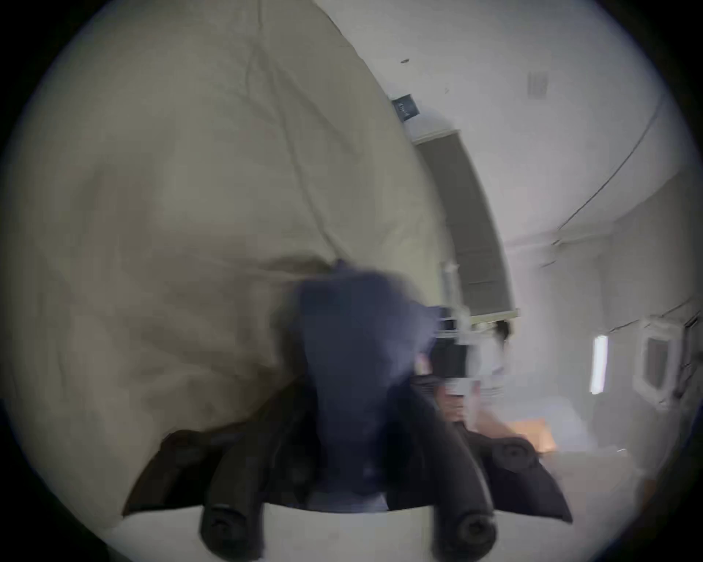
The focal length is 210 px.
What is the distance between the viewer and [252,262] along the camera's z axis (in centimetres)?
8.5

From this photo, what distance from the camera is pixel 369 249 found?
20.1 centimetres

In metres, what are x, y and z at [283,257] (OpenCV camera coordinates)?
(-0.035, -0.013, 0.103)

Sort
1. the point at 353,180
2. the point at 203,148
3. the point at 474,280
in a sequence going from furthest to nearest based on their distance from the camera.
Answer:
the point at 474,280
the point at 353,180
the point at 203,148

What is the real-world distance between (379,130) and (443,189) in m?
0.835

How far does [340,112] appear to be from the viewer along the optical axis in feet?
0.661

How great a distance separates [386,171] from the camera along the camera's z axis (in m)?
0.320

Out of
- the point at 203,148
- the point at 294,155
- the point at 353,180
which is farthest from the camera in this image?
the point at 353,180

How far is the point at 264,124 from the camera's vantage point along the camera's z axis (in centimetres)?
9.8

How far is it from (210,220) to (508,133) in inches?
72.32

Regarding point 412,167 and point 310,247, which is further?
point 412,167

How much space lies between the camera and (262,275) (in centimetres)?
8.9

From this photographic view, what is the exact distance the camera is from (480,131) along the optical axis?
3.340 ft

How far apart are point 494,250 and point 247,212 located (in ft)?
3.664

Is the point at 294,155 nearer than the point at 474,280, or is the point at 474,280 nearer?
the point at 294,155

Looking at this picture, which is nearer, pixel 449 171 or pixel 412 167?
pixel 412 167

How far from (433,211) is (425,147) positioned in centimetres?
65.7

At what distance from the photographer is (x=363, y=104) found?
0.978 feet

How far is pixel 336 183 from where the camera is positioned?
0.166m

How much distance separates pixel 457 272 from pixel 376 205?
2.872ft

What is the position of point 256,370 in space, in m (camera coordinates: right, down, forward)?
(-0.040, 0.037, 0.076)

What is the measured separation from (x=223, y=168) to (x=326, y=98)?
0.613 feet

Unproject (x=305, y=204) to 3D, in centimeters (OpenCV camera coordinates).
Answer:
(-3.0, -5.0, 12.6)
